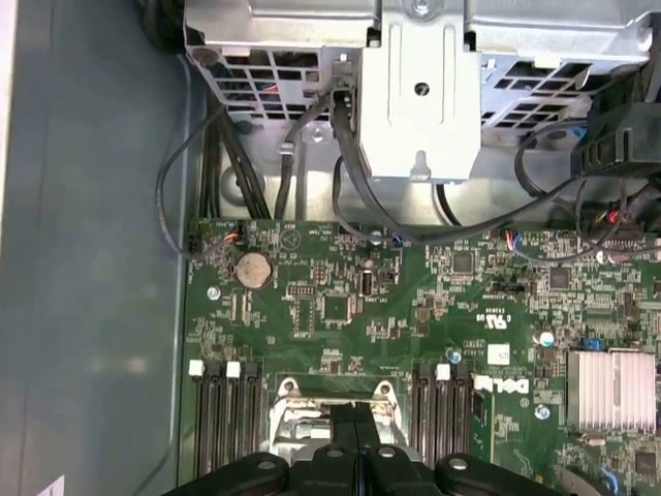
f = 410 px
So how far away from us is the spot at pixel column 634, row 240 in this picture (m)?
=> 0.239
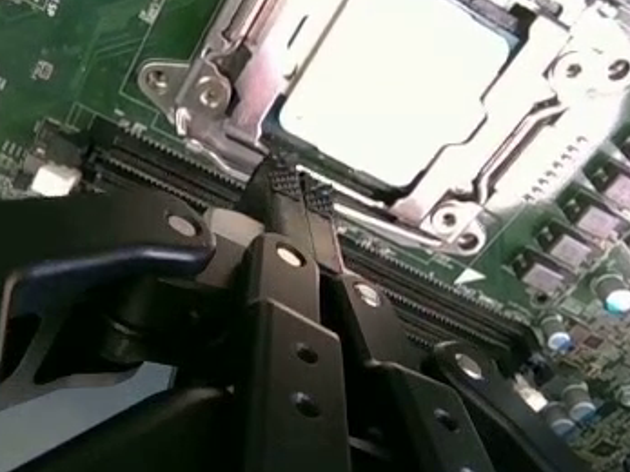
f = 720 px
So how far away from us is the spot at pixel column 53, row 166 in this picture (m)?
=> 0.166
